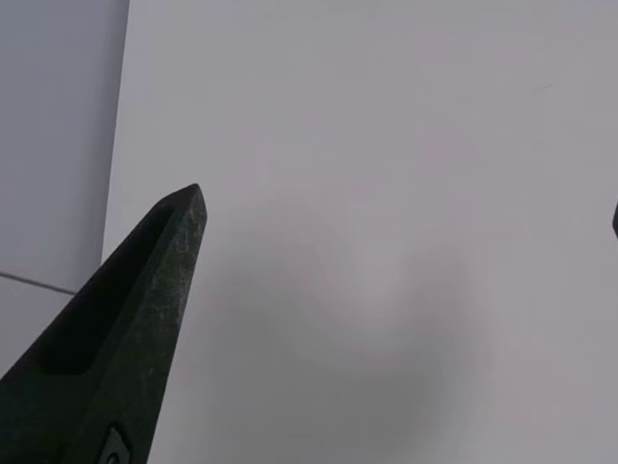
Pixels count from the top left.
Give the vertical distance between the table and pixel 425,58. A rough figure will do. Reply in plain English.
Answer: It's 0 inches up.
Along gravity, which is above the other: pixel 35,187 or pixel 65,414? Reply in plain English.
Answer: It's pixel 65,414.
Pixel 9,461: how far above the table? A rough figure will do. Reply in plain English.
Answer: Its height is 8 inches.
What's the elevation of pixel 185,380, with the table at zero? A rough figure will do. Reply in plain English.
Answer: Its height is 0 inches.
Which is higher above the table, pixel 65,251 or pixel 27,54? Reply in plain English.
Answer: It's pixel 27,54.
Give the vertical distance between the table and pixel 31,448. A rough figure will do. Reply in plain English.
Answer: It's 8 inches up.
